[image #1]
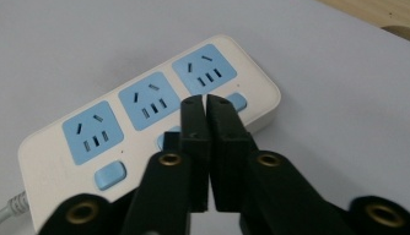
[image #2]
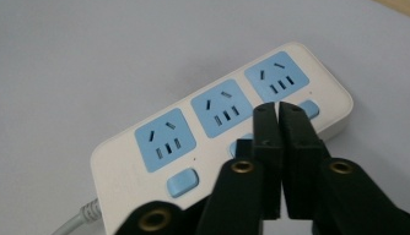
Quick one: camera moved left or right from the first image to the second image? Left.
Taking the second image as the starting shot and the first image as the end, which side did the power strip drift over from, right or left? Right.
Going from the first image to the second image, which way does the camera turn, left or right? Left.
